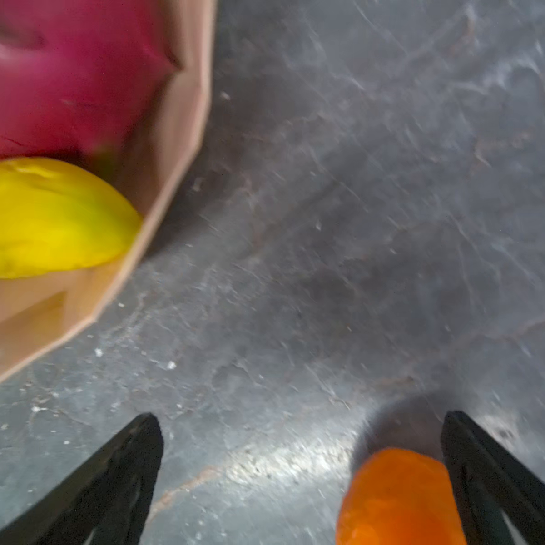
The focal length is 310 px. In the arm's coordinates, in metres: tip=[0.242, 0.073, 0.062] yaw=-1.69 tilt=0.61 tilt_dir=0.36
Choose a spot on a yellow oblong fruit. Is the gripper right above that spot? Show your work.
Yellow oblong fruit: pixel (23, 216)
Going straight down, the gripper lands at: (333, 381)
Error right in the image ≈ -0.102 m
Error up in the image ≈ 0.066 m
Image right, in the arm's axes = (cos(yaw), sin(yaw)) = (cos(-1.69), sin(-1.69)) = (-0.119, -0.993)
Image up, in the arm's axes = (-sin(yaw), cos(yaw)) = (0.993, -0.119)
Move = error right × image right + error up × image up = -0.102 × (-0.119, -0.993) + 0.066 × (0.993, -0.119) = (0.078, 0.093) m
Goal = tip + move = (0.242, 0.073) + (0.078, 0.093) = (0.320, 0.166) m
Distance to move = √(0.078² + 0.093²) = 0.121 m
Lined up (within 0.02 m)? 0.121 ≥ 0.02, so no
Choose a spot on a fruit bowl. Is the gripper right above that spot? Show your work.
Fruit bowl: pixel (2, 322)
Going straight down, the gripper lands at: (333, 381)
Error right in the image ≈ -0.153 m
Error up in the image ≈ 0.026 m
Image right, in the arm's axes = (cos(yaw), sin(yaw)) = (cos(-1.69), sin(-1.69)) = (-0.119, -0.993)
Image up, in the arm's axes = (-sin(yaw), cos(yaw)) = (0.993, -0.119)
Move = error right × image right + error up × image up = -0.153 × (-0.119, -0.993) + 0.026 × (0.993, -0.119) = (0.044, 0.149) m
Goal = tip + move = (0.242, 0.073) + (0.044, 0.149) = (0.286, 0.222) m
Distance to move = √(0.044² + 0.149²) = 0.155 m
Lined up (within 0.02 m)? 0.155 ≥ 0.02, so no
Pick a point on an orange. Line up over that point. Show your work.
Orange: pixel (398, 507)
Going straight down, the gripper lands at: (333, 381)
Error right in the image ≈ 0.030 m
Error up in the image ≈ -0.028 m
Image right, in the arm's axes = (cos(yaw), sin(yaw)) = (cos(-1.69), sin(-1.69)) = (-0.119, -0.993)
Image up, in the arm's axes = (-sin(yaw), cos(yaw)) = (0.993, -0.119)
Move = error right × image right + error up × image up = 0.030 × (-0.119, -0.993) + (-0.028) × (0.993, -0.119) = (-0.031, -0.026) m
Goal = tip + move = (0.242, 0.073) + (-0.031, -0.026) = (0.211, 0.047) m
Distance to move = √((-0.031)² + (-0.026)²) = 0.040 m
Already lined up (within 0.02 m)? 0.040 ≥ 0.02, so no
